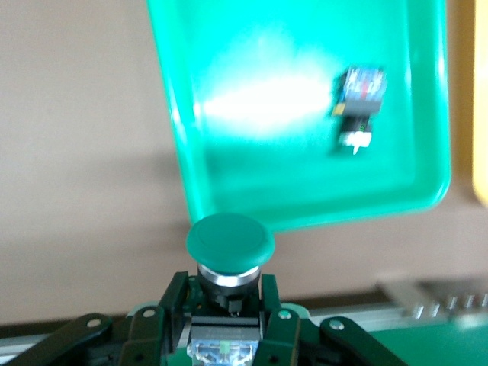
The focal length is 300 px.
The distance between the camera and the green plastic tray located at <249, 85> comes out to 29 cm.
